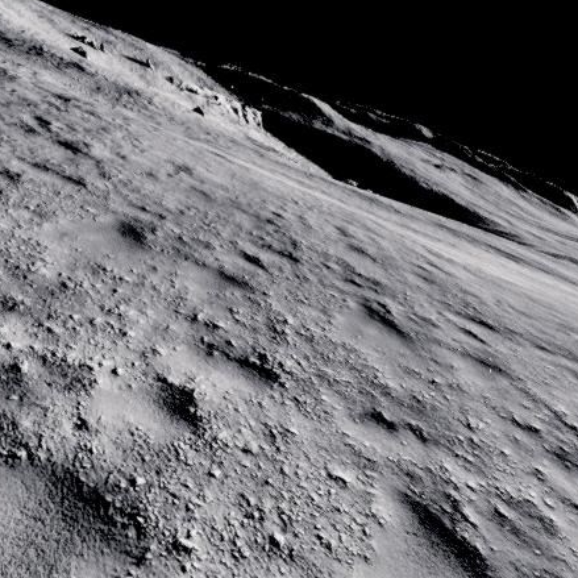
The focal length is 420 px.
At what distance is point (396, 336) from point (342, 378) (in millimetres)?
1936

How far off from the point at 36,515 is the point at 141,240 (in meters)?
4.74

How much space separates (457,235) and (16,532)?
5126 centimetres

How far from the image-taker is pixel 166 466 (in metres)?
2.80

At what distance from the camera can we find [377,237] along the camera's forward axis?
13.4 m

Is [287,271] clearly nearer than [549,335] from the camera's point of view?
Yes

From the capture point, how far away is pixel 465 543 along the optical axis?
2978 mm

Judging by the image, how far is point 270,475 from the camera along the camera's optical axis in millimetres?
3008

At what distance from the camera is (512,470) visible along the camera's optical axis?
406 centimetres

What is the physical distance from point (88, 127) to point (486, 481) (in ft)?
44.7

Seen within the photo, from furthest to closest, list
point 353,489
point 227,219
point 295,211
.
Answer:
point 295,211 > point 227,219 > point 353,489

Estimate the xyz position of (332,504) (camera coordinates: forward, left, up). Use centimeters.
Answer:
(293, -32, -157)

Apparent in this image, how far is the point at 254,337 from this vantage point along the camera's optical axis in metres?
4.89

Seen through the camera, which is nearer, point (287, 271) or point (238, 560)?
point (238, 560)

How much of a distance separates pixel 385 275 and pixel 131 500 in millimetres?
7560

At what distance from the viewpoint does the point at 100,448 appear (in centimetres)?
277

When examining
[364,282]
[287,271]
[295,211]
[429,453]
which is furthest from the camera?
[295,211]

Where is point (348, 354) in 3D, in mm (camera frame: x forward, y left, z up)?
(5257, -757, -845)

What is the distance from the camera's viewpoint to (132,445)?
2877 millimetres

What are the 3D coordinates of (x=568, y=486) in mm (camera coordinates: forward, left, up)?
(4103, -2888, -2043)

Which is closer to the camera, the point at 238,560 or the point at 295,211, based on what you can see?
the point at 238,560

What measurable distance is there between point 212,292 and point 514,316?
7.59 metres

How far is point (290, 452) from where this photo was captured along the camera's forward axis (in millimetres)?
3312
